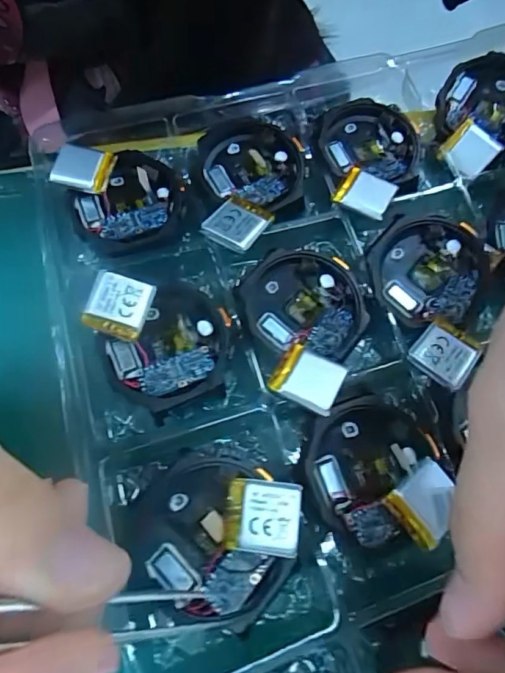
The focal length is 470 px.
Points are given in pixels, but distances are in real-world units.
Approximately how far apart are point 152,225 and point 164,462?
0.318 ft

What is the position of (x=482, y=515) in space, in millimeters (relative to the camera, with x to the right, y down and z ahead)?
(52, 40, 107)

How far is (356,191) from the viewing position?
195 millimetres

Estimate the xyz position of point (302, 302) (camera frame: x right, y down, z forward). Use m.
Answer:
(0.021, -0.015, 0.198)

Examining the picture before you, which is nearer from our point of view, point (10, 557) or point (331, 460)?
point (10, 557)

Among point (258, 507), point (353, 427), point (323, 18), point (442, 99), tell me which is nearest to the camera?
point (258, 507)

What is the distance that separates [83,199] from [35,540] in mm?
151

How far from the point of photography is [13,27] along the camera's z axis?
9.34 inches

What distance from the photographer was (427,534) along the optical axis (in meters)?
0.15

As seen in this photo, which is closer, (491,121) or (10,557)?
(10,557)

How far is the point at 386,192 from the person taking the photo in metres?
0.19

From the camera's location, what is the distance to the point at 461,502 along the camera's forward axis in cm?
11.2

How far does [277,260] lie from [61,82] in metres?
0.24

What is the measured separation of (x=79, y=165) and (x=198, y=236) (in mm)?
59

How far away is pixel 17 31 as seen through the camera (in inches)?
9.51

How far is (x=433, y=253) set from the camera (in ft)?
0.66

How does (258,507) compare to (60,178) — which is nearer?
(258,507)

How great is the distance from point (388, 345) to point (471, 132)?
109 mm

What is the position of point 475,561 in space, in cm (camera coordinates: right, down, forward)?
(5.1, 5.1, 10.8)

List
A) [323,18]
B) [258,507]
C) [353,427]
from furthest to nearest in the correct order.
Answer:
[323,18]
[353,427]
[258,507]

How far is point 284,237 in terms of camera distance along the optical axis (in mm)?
219

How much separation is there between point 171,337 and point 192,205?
6.0cm

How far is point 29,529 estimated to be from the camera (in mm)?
92
